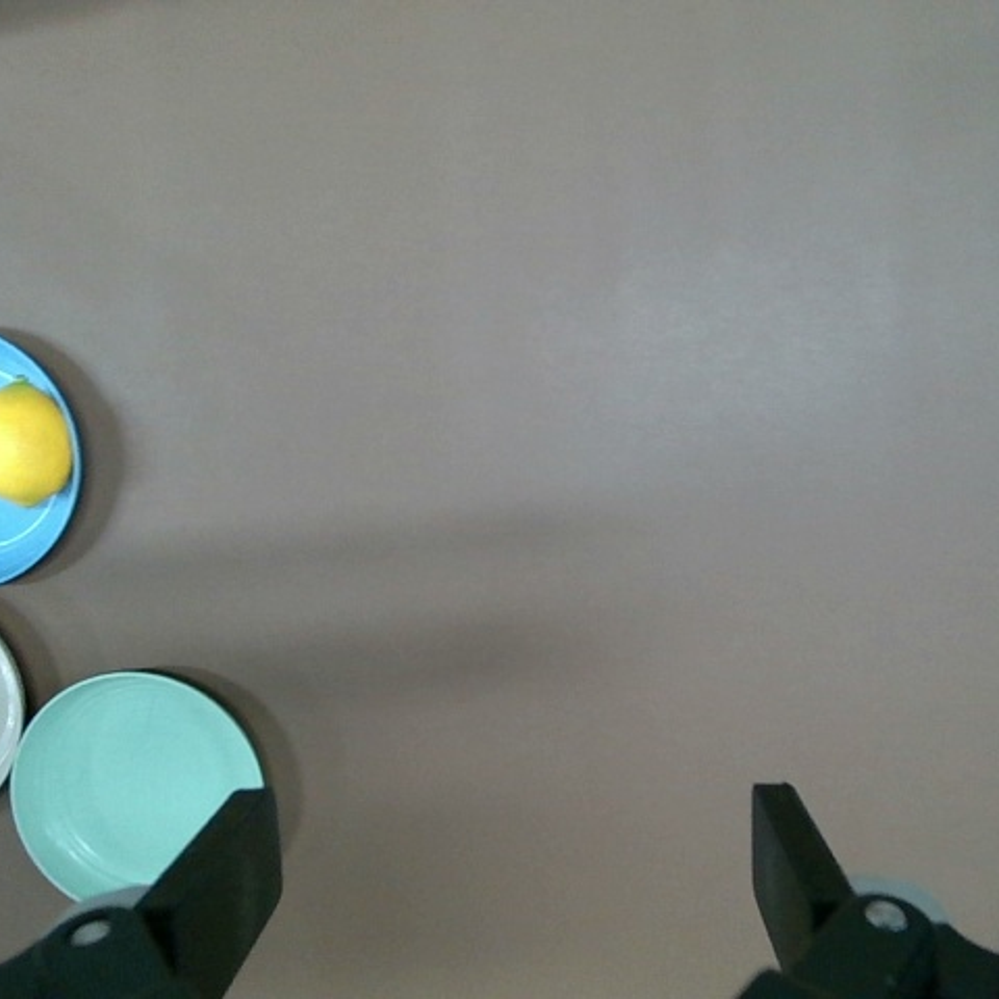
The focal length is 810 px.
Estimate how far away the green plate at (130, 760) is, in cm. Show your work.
Physical size ~ 19.0 cm
Edge pixels: (30, 855), (207, 697)
Apparent size = sqrt((207 - 30)**2 + (855 - 697)**2) = 237 px
Distance from the camera = focal length * physical size / apparent size = 810 * 19.0 / 237 = 64.9 cm
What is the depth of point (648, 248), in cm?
57.4
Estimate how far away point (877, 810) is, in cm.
61.2
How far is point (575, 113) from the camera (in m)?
0.56
